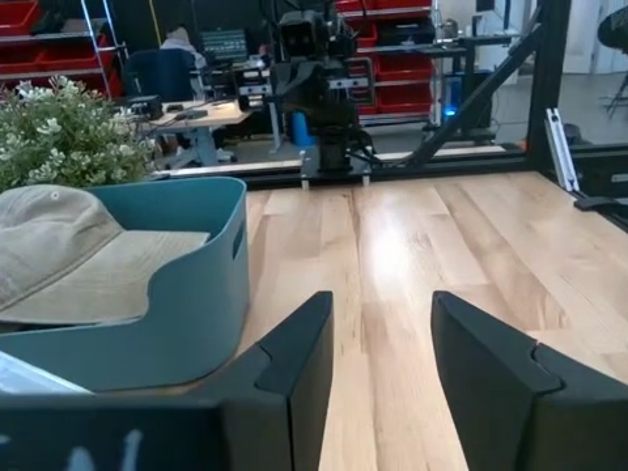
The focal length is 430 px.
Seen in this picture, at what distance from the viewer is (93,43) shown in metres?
3.707

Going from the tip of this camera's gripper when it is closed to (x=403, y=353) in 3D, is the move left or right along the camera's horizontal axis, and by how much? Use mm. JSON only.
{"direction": "right", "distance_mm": 58}

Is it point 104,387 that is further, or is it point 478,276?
point 478,276

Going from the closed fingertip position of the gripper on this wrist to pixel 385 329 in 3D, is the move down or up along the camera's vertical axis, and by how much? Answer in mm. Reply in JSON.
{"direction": "down", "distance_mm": 66}

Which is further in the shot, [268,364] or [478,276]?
[478,276]

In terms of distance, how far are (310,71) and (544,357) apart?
1.666 feet

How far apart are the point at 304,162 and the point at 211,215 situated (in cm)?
41.0

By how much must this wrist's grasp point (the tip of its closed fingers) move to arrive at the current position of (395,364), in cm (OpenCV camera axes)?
(4.9, 8.7, 23.7)

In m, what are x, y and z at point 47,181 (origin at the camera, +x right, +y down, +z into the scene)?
(-0.269, -0.055, 0.448)

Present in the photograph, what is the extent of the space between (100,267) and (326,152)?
1.601 ft

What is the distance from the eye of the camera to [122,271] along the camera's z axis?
343mm

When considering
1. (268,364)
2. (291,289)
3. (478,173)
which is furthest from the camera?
(478,173)

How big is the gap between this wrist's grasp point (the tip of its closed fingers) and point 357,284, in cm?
35.4

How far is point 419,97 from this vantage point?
4.161 metres

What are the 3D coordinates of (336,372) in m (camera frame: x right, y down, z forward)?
(0.019, 0.112, 0.346)

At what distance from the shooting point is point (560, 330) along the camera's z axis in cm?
35.9

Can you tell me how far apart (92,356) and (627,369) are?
1.321ft

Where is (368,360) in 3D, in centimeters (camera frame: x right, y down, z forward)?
(4.6, 10.5, 35.2)

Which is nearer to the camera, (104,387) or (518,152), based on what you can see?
(104,387)

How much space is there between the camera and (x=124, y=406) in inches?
1.39

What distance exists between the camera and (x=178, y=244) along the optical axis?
0.375 m

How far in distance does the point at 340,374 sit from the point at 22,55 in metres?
4.533

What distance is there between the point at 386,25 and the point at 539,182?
369.9 centimetres

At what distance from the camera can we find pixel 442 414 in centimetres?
29.6

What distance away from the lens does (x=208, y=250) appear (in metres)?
0.306

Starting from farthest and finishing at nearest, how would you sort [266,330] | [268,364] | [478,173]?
[478,173]
[266,330]
[268,364]

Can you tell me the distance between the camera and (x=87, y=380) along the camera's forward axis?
320mm
